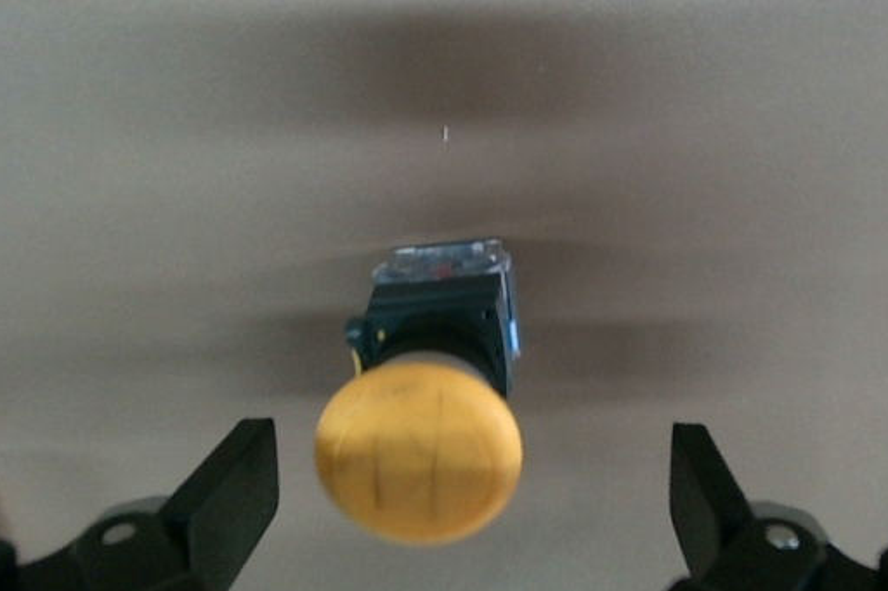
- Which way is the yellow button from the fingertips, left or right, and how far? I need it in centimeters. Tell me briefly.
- About 0.8 cm to the left, I think.
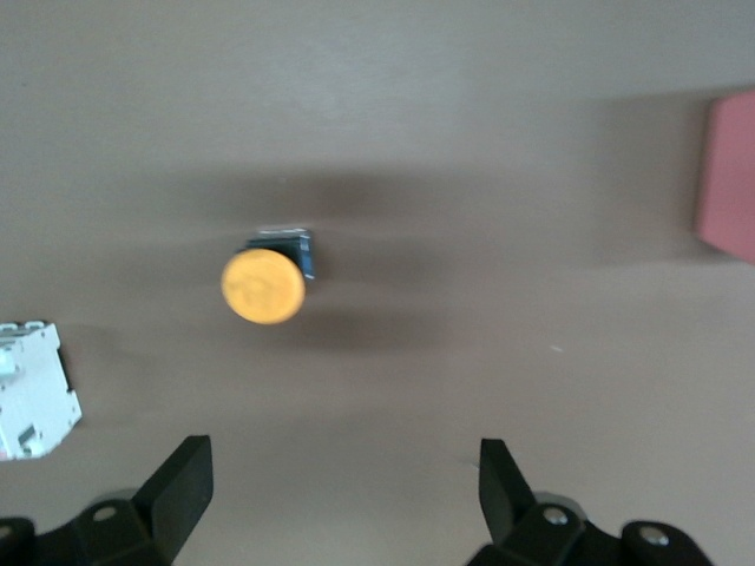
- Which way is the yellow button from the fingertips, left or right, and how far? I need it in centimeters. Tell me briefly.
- About 4.6 cm to the left, I think.
